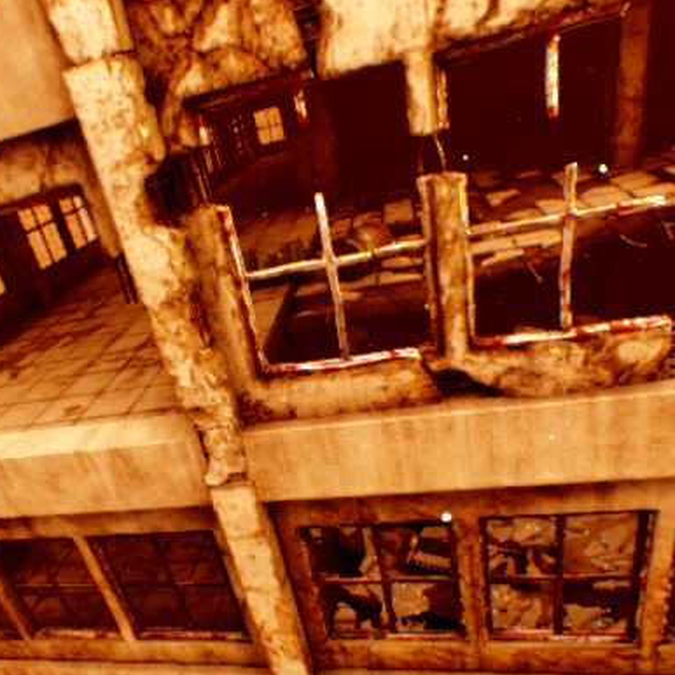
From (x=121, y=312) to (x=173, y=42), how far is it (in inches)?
222

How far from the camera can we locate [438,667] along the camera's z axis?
527 cm

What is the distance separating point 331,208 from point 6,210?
9.31 m

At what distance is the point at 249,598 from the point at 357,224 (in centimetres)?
747

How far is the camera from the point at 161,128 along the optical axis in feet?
11.6

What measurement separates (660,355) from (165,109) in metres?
3.44

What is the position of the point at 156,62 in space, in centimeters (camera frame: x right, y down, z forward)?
(-108, -158, 340)

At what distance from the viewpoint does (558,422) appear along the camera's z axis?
3.99 meters

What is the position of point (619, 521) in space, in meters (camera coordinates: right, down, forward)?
(3.04, 2.06, 6.42)

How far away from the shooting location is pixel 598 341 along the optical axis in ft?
12.8

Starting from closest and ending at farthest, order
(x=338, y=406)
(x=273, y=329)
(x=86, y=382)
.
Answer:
(x=338, y=406), (x=86, y=382), (x=273, y=329)

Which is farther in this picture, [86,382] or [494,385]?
[86,382]

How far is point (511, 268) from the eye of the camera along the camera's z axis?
301 inches

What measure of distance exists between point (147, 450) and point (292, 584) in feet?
6.31

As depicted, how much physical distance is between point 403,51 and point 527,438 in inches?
99.5

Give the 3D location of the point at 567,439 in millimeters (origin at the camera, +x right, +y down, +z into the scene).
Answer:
(1537, 728, 4033)

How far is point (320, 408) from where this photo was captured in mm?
4222

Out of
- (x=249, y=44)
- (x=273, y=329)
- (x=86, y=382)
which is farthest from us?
(x=273, y=329)

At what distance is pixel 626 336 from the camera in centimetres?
388

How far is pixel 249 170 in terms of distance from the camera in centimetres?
2397

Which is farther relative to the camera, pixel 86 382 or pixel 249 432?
pixel 86 382

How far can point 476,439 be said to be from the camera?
161 inches
